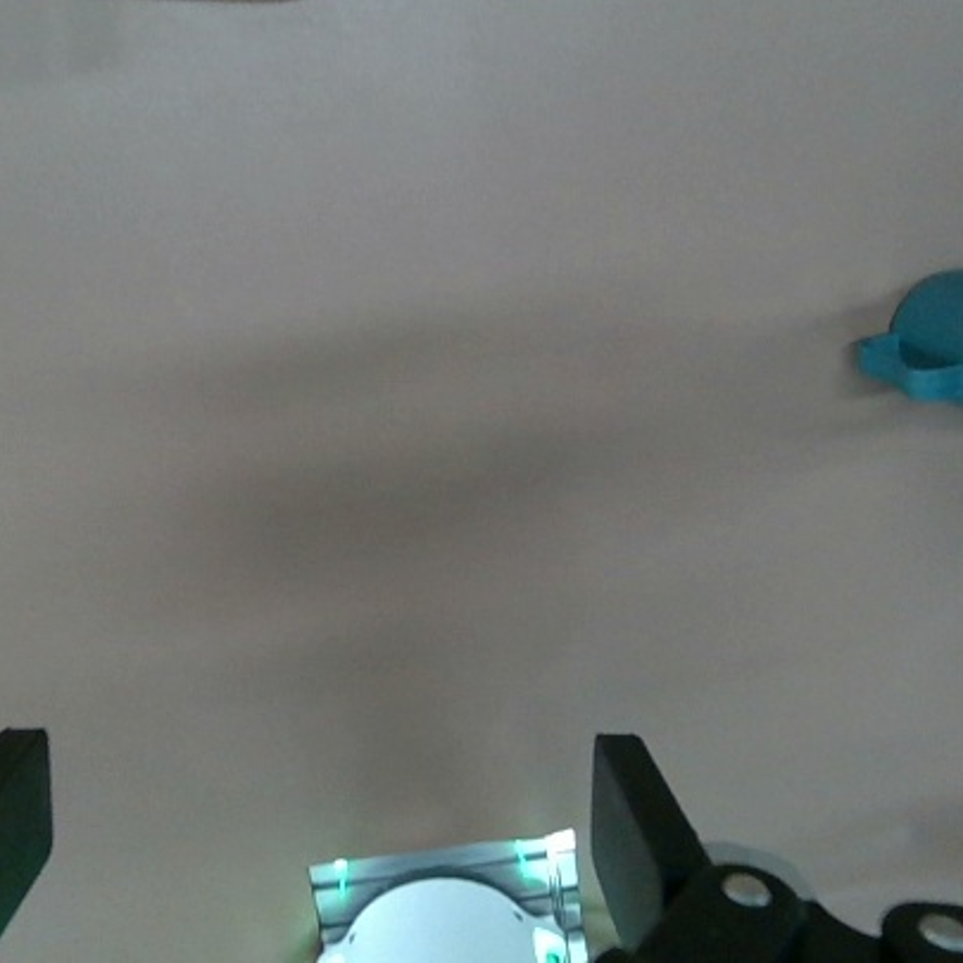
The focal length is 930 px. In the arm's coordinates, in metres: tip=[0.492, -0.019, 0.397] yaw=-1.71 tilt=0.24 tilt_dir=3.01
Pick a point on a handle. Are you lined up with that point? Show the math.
Handle: pixel (928, 379)
Going straight down, the gripper lands at: (361, 288)
Error right in the image: about 0.301 m
Error up in the image: about -0.041 m
Image right, in the arm's axes = (cos(yaw), sin(yaw)) = (cos(-1.71), sin(-1.71)) = (-0.139, -0.990)
Image up, in the arm's axes = (-sin(yaw), cos(yaw)) = (0.990, -0.139)
Move = error right * image right + error up * image up = 0.301 * (-0.139, -0.990) + (-0.041) * (0.990, -0.139) = (-0.082, -0.292) m
Target = tip + move = (0.492, -0.019) + (-0.082, -0.292) = (0.410, -0.311) m
Length of the move = sqrt((-0.082)^2 + (-0.292)^2) = 0.303 m
Lined up (within 0.02 m)? 0.303 >= 0.02, so no
